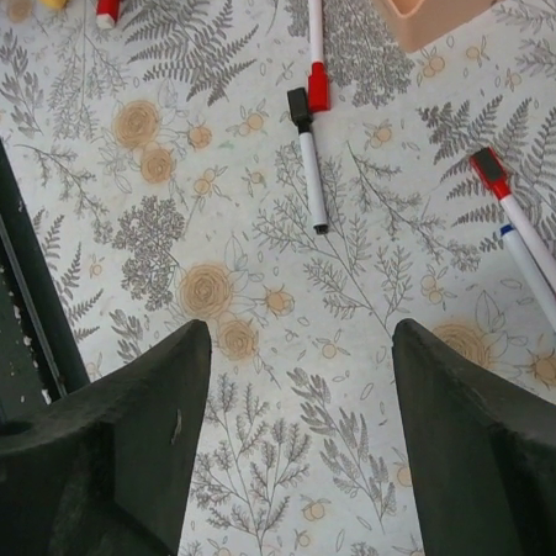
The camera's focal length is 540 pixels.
Measured sideways from the fingers, the position of the yellow owl eraser at column 53, row 0 is 21 cm left.
The yellow owl eraser at column 53, row 0 has a depth from the camera of 44 cm.
